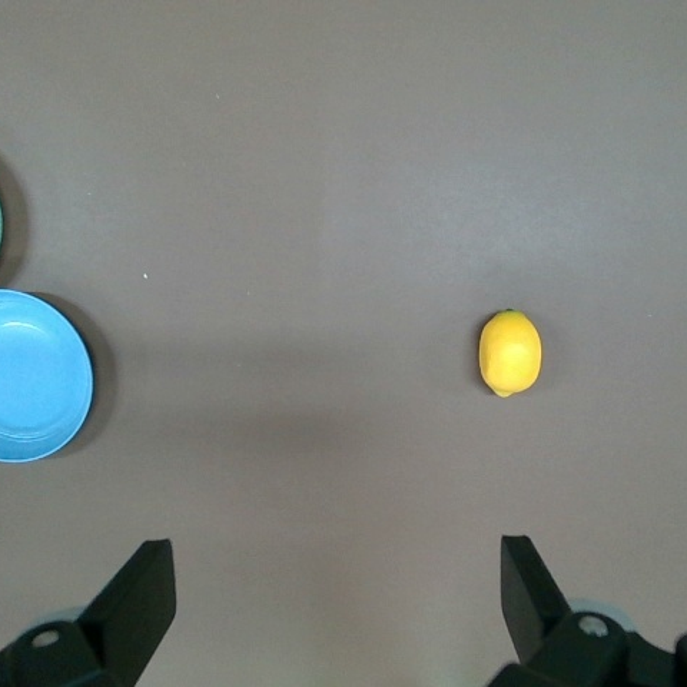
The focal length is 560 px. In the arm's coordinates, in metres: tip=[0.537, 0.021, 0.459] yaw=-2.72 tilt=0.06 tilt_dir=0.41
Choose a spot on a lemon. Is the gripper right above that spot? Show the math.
Lemon: pixel (508, 342)
Going straight down, the gripper lands at: (384, 351)
Gap right in the picture: about 0.127 m
Gap up in the picture: about 0.015 m
Picture right, in the arm's axes = (cos(yaw), sin(yaw)) = (cos(-2.72), sin(-2.72)) = (-0.912, -0.409)
Picture up, in the arm's axes = (-sin(yaw), cos(yaw)) = (0.409, -0.912)
Move = gap right * picture right + gap up * picture up = 0.127 * (-0.912, -0.409) + 0.015 * (0.409, -0.912) = (-0.110, -0.066) m
Target = tip + move = (0.537, 0.021) + (-0.110, -0.066) = (0.427, -0.045) m
Length of the move = sqrt((-0.110)^2 + (-0.066)^2) = 0.128 m
Lined up (within 0.02 m)? 0.128 >= 0.02, so no
